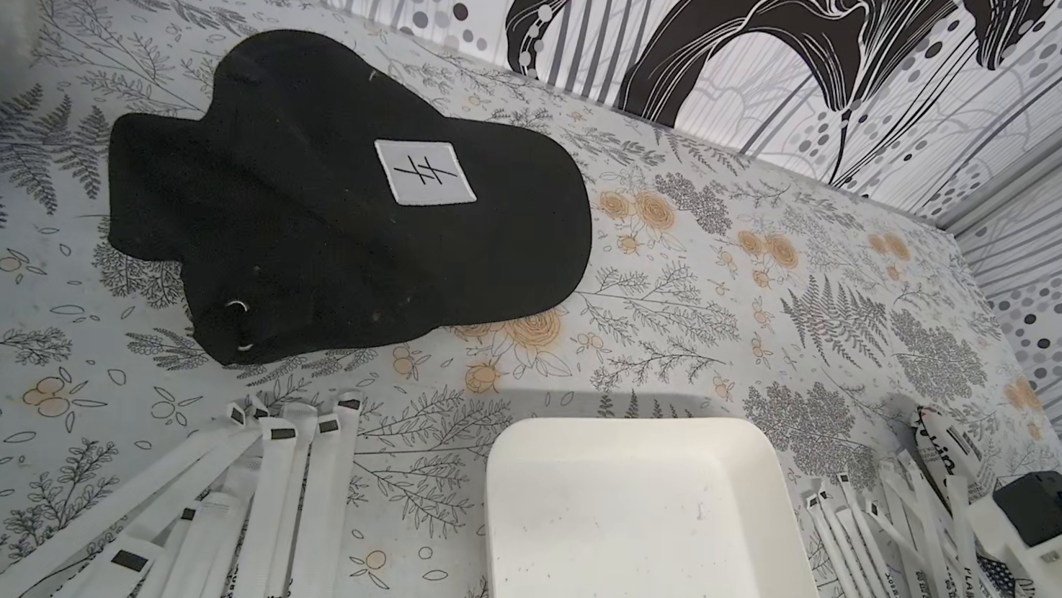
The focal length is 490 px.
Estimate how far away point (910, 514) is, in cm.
38.8
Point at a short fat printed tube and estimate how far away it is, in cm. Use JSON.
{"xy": [945, 456], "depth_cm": 40.3}
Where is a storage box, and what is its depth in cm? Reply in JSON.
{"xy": [630, 553], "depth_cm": 27.5}
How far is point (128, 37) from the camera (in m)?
0.29
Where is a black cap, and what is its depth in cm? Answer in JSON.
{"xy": [338, 216], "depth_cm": 21.9}
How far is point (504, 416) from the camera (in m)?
0.29
